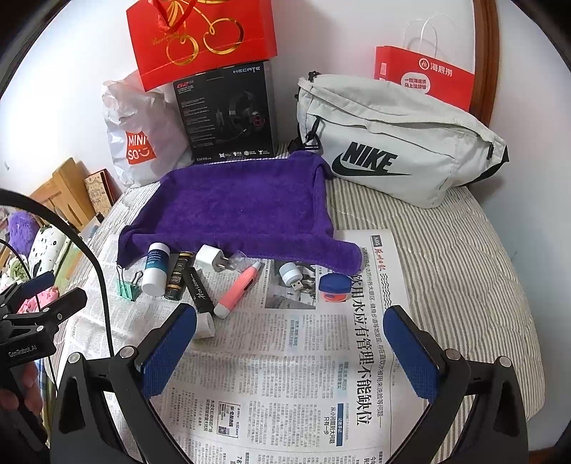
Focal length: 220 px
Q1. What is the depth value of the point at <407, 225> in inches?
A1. 12.7 in

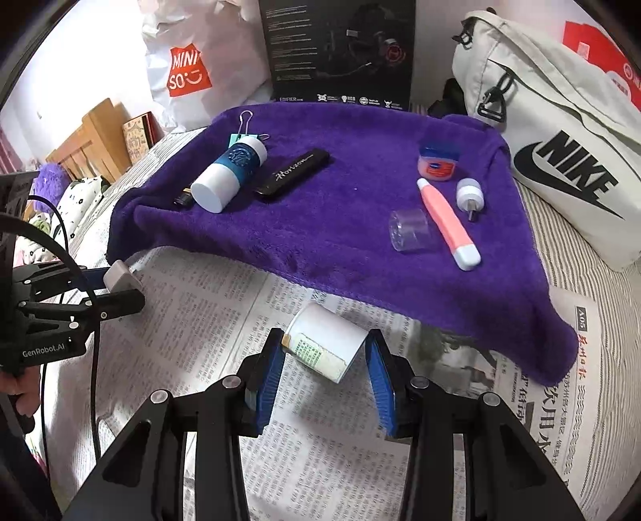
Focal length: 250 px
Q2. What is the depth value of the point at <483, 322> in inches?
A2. 4.4 in

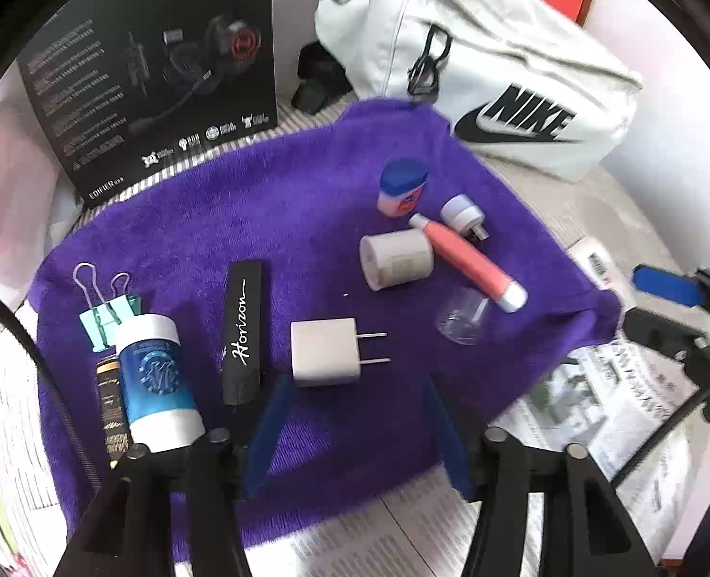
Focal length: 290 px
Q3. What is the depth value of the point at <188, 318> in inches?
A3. 5.9 in

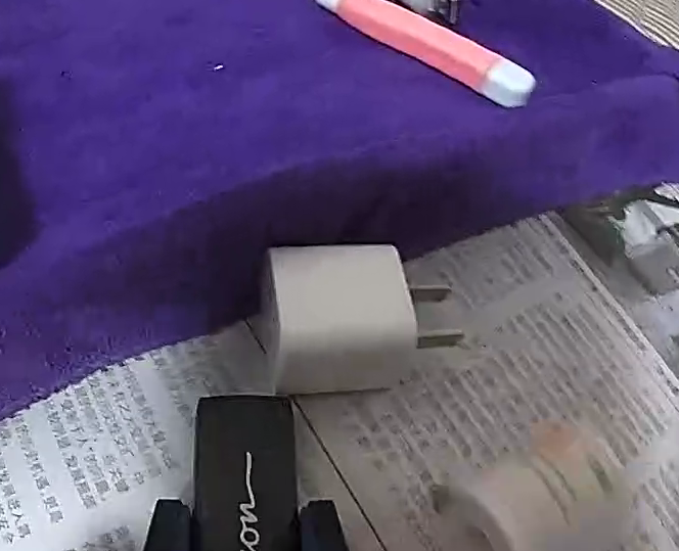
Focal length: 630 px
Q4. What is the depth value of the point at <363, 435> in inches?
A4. 5.4 in

